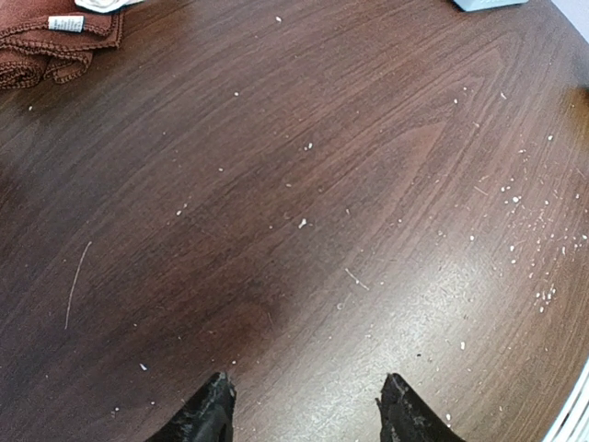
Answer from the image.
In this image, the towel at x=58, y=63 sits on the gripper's left.
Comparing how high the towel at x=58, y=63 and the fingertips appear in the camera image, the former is higher.
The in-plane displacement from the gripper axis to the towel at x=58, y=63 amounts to 180 millimetres left and 133 millimetres up.
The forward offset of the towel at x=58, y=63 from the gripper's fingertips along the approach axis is 126 millimetres.
